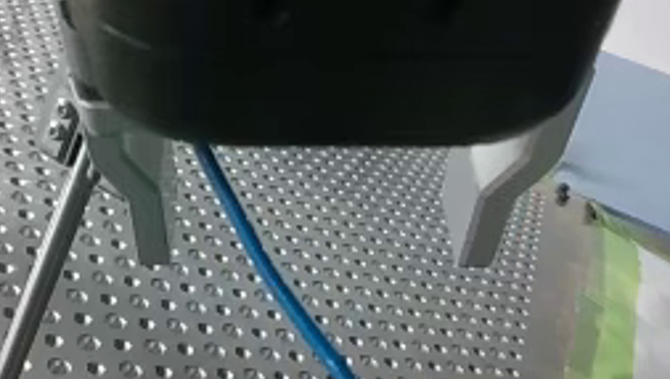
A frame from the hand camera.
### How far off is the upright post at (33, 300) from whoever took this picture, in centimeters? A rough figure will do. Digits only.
23

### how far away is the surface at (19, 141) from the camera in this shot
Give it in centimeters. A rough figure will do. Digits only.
42

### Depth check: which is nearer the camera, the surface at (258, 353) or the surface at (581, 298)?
surface at (258, 353)

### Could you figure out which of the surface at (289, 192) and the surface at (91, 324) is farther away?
surface at (289, 192)

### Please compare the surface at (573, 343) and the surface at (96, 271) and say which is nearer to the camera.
surface at (96, 271)

